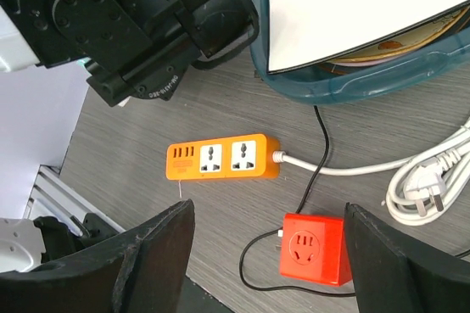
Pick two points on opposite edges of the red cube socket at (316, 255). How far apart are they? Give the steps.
Actual size ≈ 5.9 cm
Endpoints: (314, 282), (320, 216)
Size in the image = sqrt((320 - 314)^2 + (282 - 216)^2) = 66 px
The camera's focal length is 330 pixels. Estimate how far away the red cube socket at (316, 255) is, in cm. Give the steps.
Depth = focal length * actual size / size in the image = 330 * 5.9 / 66 = 29.5 cm
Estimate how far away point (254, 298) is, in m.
0.392
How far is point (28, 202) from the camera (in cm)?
69.0
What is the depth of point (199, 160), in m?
0.421
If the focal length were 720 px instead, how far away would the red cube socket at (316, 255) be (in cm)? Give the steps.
Depth = focal length * actual size / size in the image = 720 * 5.9 / 66 = 64.4 cm
